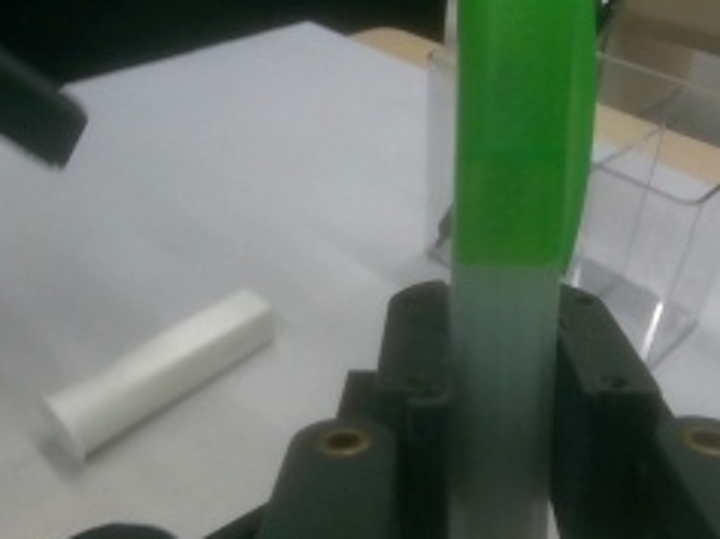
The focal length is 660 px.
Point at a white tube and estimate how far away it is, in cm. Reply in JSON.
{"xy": [170, 364], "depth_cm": 24.4}
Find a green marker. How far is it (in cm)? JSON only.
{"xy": [527, 46], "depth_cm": 7.0}
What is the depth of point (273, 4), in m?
1.214
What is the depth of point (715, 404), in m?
0.267
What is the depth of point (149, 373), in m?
0.239
